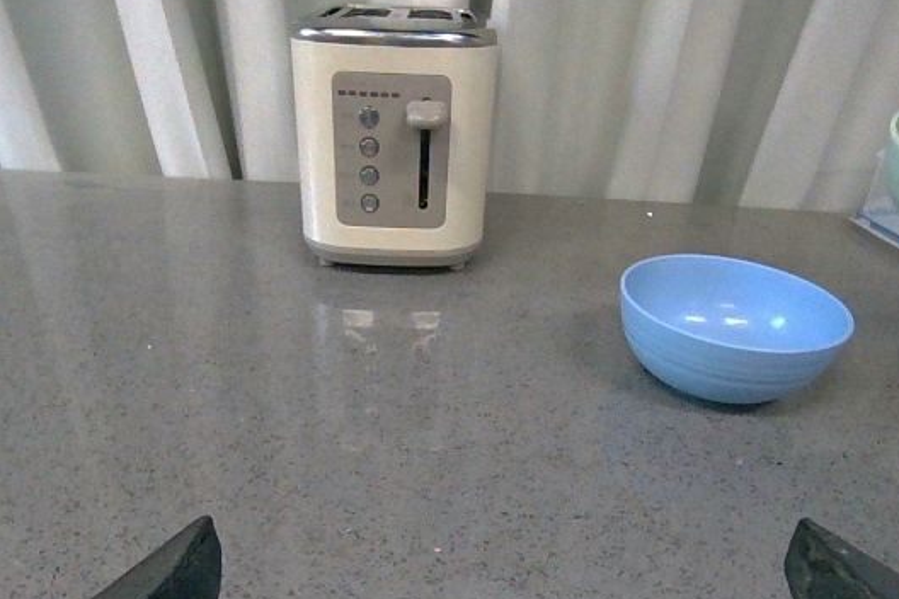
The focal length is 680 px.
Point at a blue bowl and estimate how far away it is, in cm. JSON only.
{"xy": [738, 324], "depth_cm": 45.4}
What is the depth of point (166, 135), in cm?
76.4
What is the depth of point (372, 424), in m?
0.378
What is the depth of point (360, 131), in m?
0.485
